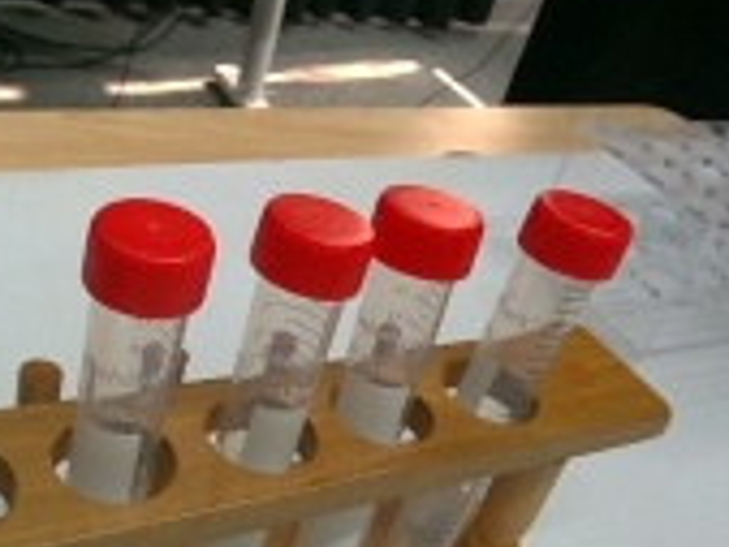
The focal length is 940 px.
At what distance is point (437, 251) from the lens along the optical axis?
0.572 ft

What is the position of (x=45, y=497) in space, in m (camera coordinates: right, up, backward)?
(-0.055, -0.039, -0.154)

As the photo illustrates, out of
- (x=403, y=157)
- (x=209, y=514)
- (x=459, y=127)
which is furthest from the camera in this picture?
(x=459, y=127)

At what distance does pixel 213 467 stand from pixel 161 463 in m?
0.01

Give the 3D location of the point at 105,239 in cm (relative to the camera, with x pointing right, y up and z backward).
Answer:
(-4.0, 0.5, -14.2)

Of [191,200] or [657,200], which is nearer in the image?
[191,200]

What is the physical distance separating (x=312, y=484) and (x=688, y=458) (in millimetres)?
229

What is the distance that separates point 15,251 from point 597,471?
231 mm

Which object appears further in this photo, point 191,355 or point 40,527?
point 191,355

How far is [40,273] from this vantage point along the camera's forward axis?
345 millimetres

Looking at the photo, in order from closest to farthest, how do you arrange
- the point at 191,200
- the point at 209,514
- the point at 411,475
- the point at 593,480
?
the point at 209,514
the point at 411,475
the point at 593,480
the point at 191,200

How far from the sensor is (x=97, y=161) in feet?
1.53

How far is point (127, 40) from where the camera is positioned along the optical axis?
213.4cm

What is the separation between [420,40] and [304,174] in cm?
227.2

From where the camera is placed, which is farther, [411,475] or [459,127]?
[459,127]

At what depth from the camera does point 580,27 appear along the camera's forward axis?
1.63 meters

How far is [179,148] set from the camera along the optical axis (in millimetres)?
502

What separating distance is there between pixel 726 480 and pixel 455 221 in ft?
0.76

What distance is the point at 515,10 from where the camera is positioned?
2971mm

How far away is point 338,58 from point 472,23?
2.039 ft

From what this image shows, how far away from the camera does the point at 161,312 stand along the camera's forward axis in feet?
0.48

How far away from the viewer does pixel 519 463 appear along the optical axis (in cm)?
20.9

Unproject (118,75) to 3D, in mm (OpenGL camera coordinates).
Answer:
(-529, 424, -1972)
